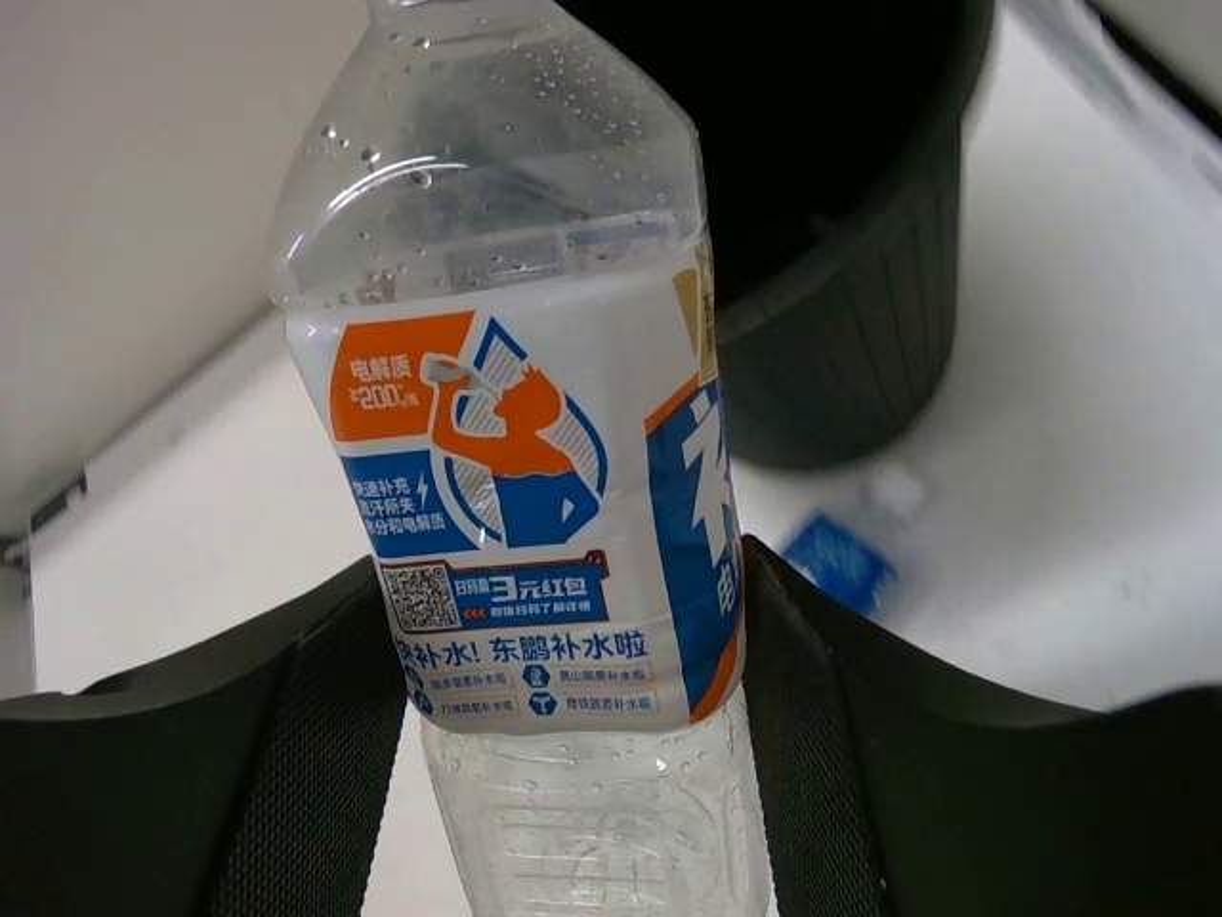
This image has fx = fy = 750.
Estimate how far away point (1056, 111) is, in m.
0.465
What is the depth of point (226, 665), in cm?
8.4
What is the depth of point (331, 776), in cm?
10.1
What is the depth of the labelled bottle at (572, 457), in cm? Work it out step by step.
Actual size ≈ 5.1 cm
Endpoints: (347, 481), (723, 442)
Apparent size = sqrt((723 - 347)^2 + (481 - 442)^2) = 378 px
Distance = focal length * actual size / apparent size = 750 * 5.1 / 378 = 10.1 cm
